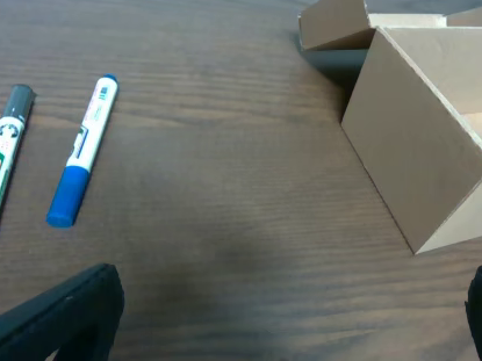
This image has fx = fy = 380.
| the white marker at (76, 174) distance from lens (millimeters) | 242 |
| the white marker at (76, 174) offset left or right of the gripper (millimeters; positive means right) | -138 |
| the box at (468, 87) lateral position vs fingertips (millimeters; count right as positive) | 176 |
| the box at (468, 87) offset from fingertips along pointing direction (millimeters) | 293 |
